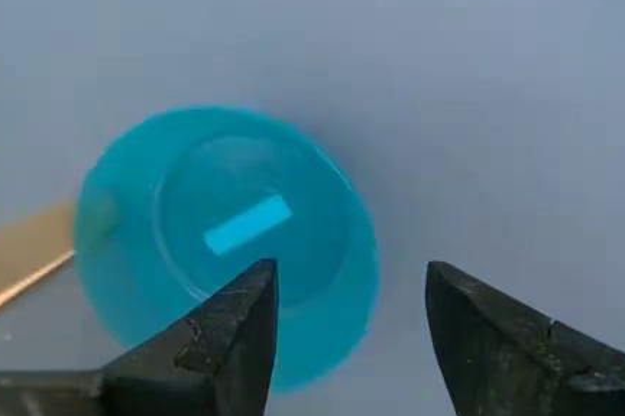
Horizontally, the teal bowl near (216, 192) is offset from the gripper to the left.
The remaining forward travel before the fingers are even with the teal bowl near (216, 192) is 11 cm.
